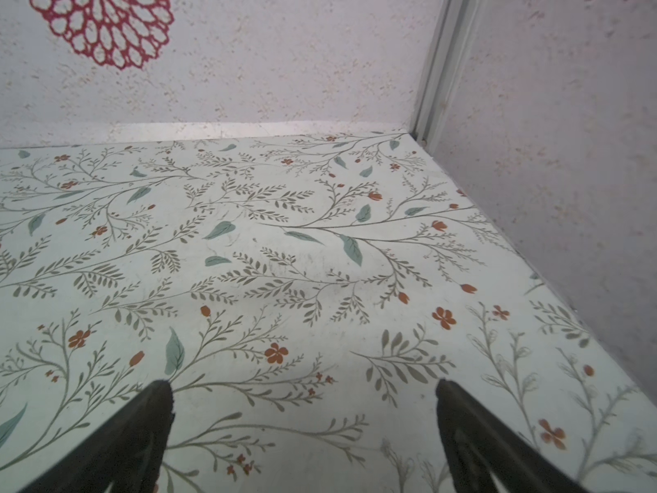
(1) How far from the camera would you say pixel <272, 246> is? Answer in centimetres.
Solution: Approximately 25.6cm
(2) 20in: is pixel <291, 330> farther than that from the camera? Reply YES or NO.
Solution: NO
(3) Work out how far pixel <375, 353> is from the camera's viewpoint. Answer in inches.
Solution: Approximately 7.6in
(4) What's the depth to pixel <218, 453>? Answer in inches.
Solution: Approximately 5.8in
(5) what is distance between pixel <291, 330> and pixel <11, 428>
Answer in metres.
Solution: Approximately 0.166m
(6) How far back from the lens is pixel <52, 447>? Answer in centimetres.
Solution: Approximately 14.0cm
